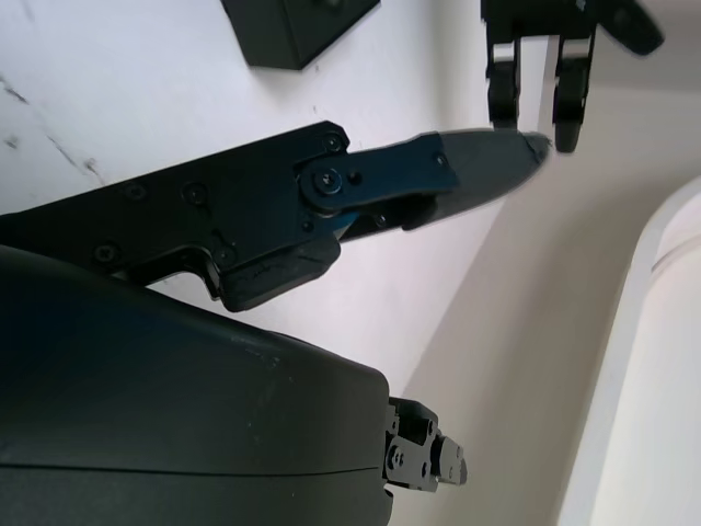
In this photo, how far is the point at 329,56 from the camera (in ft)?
0.99

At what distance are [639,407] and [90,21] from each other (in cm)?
103.8

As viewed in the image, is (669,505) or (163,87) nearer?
(163,87)

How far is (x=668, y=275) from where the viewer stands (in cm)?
98.6

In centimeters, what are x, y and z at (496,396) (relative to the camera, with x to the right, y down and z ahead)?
(24.2, 23.4, 76.1)

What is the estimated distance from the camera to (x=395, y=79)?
0.39 m

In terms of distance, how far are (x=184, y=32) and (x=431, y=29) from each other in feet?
0.90

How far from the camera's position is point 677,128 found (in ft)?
3.42

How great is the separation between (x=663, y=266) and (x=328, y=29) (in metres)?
1.06

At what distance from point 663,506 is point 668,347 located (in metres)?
0.31

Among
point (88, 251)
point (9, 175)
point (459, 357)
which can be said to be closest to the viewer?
point (88, 251)

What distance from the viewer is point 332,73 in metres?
0.31

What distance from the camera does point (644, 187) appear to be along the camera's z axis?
3.326 feet

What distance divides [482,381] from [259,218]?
755 mm

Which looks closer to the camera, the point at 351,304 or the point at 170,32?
the point at 170,32

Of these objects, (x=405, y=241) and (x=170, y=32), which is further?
(x=405, y=241)

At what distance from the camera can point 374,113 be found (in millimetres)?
373

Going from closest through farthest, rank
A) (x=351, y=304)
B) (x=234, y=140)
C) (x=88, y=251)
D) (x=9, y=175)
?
(x=88, y=251) < (x=9, y=175) < (x=234, y=140) < (x=351, y=304)

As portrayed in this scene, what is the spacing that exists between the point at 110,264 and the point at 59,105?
0.489 ft

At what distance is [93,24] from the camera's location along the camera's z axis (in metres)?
0.18

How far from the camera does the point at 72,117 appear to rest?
0.595ft

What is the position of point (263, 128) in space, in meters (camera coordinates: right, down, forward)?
(-0.062, -0.086, 0.274)

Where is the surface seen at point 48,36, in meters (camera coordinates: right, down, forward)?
(-0.120, -0.088, 0.165)
